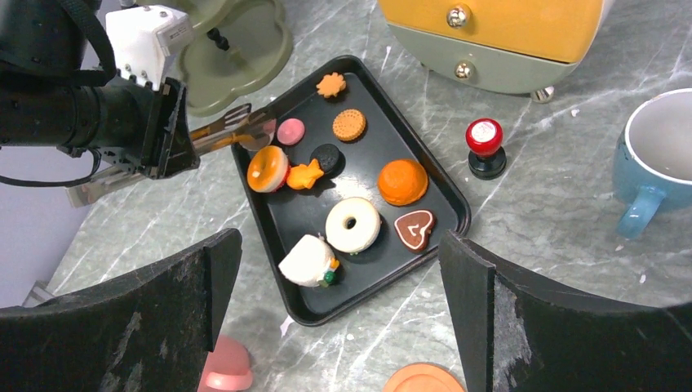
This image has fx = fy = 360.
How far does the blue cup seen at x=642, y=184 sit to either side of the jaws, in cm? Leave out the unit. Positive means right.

+23.5

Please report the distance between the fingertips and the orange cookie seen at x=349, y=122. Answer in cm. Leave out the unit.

37.1

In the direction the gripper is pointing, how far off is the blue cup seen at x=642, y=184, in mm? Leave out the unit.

104

